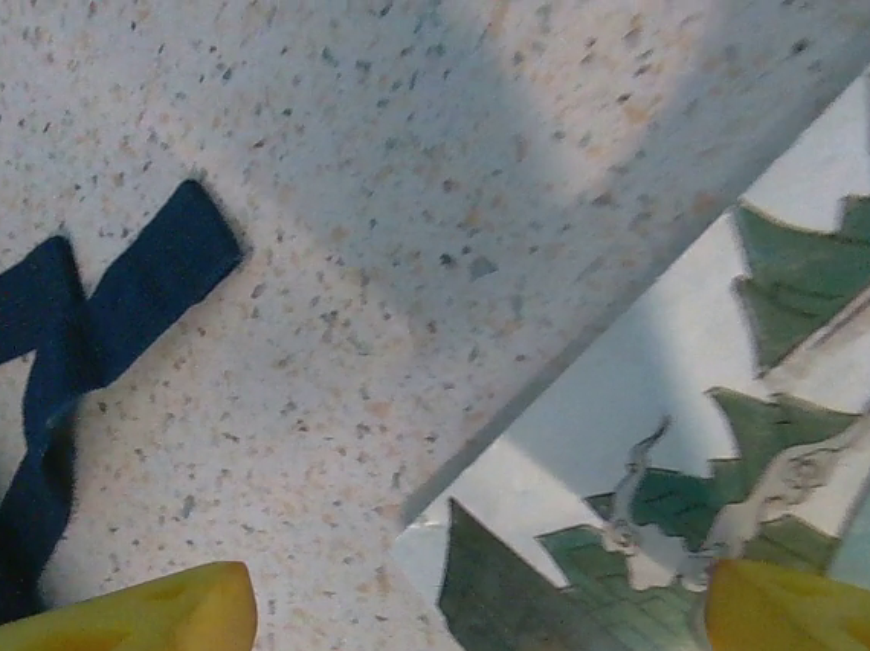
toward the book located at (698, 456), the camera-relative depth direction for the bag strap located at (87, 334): closer
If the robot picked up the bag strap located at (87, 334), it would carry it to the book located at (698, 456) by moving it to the right in the frame.
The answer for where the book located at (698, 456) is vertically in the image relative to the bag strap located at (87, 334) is down.
